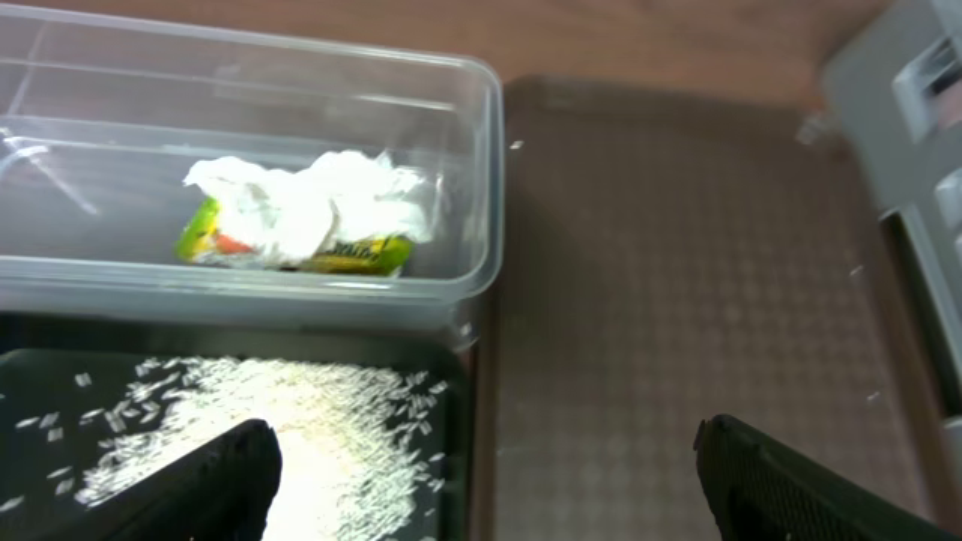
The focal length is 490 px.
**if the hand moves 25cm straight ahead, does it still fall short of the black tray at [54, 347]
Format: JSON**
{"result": false}

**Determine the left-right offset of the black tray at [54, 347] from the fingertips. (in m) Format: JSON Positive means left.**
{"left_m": 0.237}

